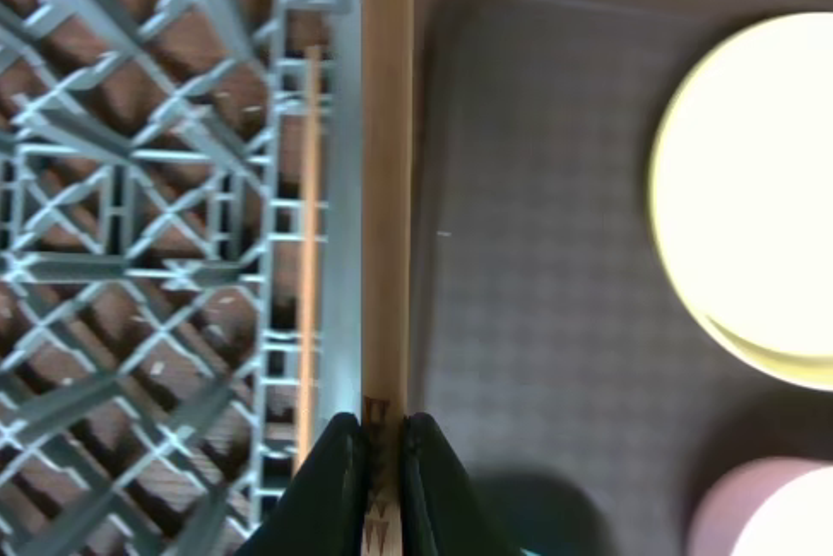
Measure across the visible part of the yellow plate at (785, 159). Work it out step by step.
Actual size ≈ 18.0 cm
Edges: (783, 17), (783, 378)
Size in pixels = 378 - 17 = 361 px
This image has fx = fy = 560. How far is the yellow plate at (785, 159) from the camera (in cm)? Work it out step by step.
Distance from the camera = focal length * actual size / size in pixels = 560 * 18.0 / 361 = 27.9 cm
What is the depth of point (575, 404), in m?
0.279
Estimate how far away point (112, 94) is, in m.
0.262
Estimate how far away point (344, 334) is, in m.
0.257
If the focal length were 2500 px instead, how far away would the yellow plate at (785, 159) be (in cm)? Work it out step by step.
Distance from the camera = focal length * actual size / size in pixels = 2500 * 18.0 / 361 = 124.7 cm
